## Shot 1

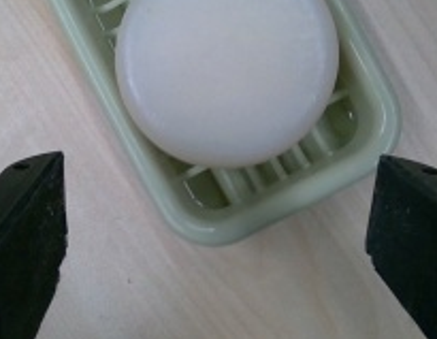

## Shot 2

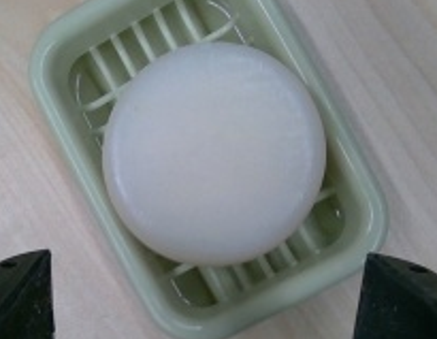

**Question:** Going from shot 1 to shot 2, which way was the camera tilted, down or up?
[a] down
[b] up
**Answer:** [b] up

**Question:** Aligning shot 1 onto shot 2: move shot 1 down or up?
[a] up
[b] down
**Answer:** [b] down

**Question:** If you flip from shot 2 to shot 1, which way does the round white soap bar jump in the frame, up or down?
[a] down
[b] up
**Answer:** [b] up

